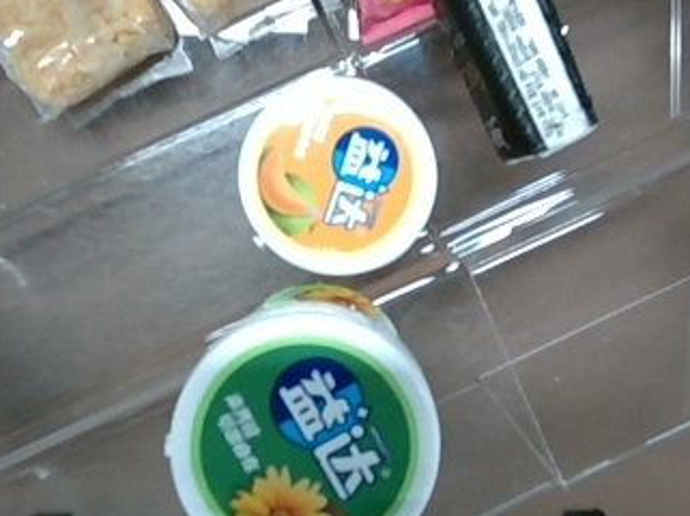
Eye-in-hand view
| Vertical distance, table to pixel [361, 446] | 23.2 cm |
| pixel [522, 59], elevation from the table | 14.4 cm |
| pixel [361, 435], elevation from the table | 23.2 cm |
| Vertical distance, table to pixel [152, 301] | 0.0 cm |
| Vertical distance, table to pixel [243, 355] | 23.2 cm |
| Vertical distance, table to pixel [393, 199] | 17.1 cm |
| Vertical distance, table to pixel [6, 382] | 0.0 cm |
